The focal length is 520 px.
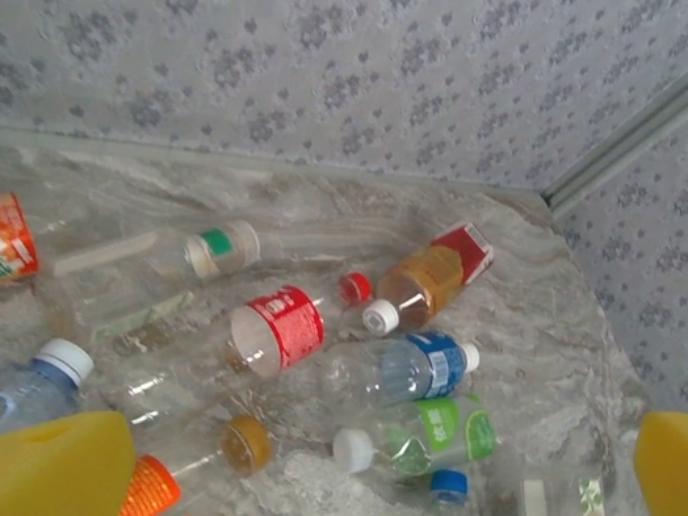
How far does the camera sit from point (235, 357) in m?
0.43

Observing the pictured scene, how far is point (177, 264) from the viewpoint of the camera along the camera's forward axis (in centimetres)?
43.7

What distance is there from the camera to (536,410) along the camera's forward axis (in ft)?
1.85

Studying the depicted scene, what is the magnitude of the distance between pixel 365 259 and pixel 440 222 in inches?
5.84

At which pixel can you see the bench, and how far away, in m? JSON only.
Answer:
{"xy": [566, 365], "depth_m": 0.631}

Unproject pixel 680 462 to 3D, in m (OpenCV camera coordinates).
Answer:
(0.053, 0.032, 0.078)

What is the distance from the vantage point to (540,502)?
1.580ft

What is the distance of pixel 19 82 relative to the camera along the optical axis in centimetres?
42.5

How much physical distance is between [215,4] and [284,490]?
0.38 m

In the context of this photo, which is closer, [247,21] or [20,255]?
[20,255]

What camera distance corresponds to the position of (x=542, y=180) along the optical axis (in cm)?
82.9

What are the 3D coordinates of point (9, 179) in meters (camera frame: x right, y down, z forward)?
(-0.265, -0.063, 0.421)

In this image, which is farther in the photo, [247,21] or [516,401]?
[516,401]

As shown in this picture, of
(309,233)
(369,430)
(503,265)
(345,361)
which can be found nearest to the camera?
(369,430)

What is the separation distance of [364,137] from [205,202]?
0.685 feet

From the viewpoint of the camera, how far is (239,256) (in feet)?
1.43

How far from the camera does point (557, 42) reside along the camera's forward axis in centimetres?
55.1
